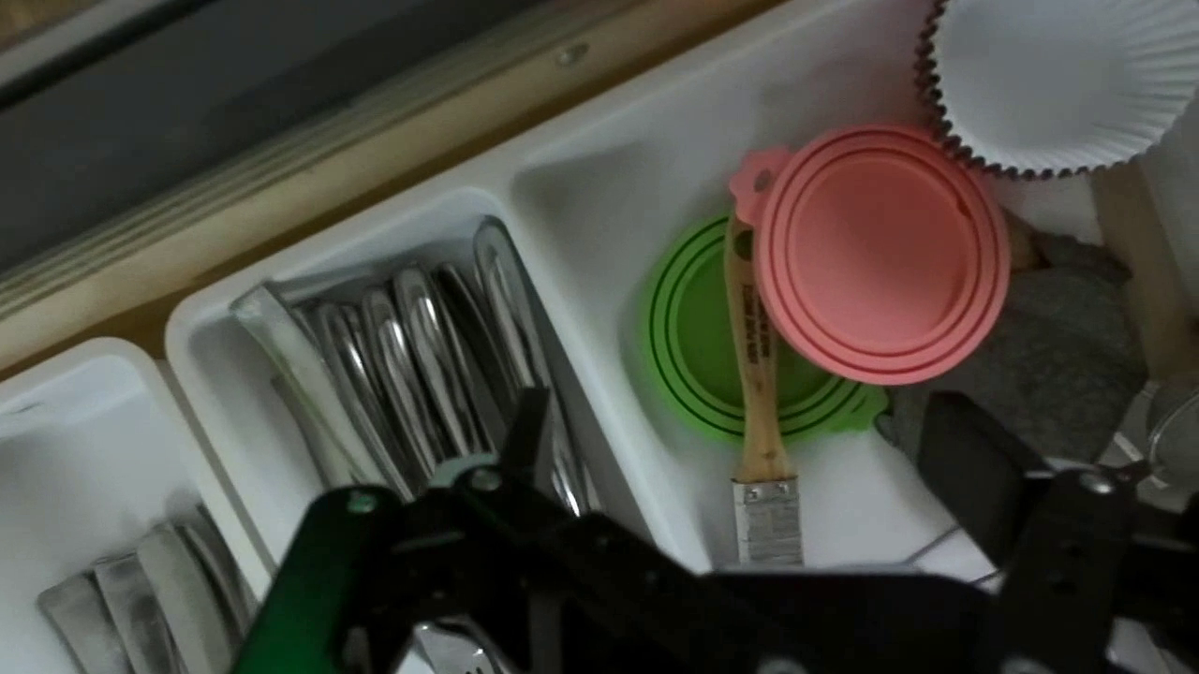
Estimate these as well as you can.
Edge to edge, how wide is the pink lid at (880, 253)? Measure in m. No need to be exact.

0.09

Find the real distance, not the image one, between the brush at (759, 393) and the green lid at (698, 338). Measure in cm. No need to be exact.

3

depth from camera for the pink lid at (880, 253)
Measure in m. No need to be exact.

0.23

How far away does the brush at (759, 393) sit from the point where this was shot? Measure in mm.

250

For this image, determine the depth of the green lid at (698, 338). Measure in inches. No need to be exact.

10

